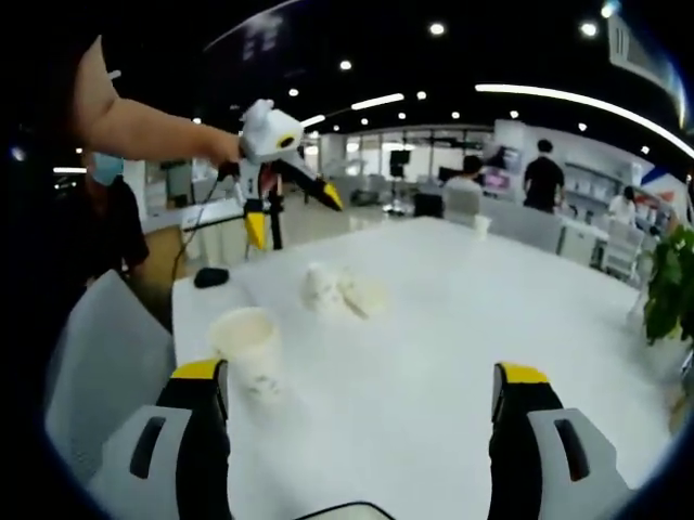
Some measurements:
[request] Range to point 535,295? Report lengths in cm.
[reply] 49.9 centimetres
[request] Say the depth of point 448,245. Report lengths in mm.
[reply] 855 millimetres
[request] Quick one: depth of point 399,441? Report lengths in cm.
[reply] 20.6 centimetres
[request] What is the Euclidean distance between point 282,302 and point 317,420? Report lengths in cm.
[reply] 28.5 centimetres
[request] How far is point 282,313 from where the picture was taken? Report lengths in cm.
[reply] 43.6 centimetres
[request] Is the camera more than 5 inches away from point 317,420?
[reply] yes
